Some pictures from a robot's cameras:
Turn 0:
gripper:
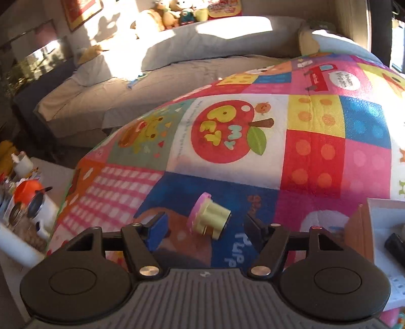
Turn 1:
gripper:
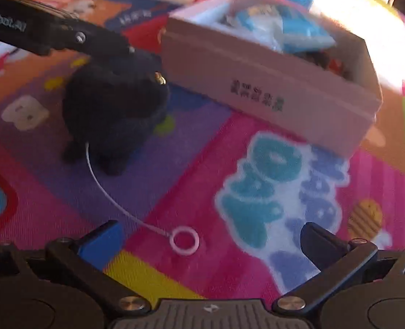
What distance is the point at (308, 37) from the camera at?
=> Close to 273 mm.
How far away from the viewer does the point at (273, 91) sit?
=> About 213 mm.
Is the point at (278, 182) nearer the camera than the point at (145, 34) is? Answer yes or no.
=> yes
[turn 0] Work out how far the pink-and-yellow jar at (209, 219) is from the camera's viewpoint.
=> 207 mm, roughly.
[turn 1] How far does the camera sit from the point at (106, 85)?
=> 137 mm from the camera.
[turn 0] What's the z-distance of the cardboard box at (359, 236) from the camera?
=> About 141 mm.
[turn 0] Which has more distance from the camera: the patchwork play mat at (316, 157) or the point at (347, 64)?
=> The point at (347, 64) is more distant.
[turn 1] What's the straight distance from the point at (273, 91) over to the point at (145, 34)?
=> ~211 mm
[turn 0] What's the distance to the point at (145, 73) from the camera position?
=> About 1185 mm.
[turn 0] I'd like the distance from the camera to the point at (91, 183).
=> I'd say 389 mm.
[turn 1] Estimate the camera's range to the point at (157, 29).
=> The camera is 346 mm from the point at (157, 29).
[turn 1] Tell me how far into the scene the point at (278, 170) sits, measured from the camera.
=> It's about 205 mm away.
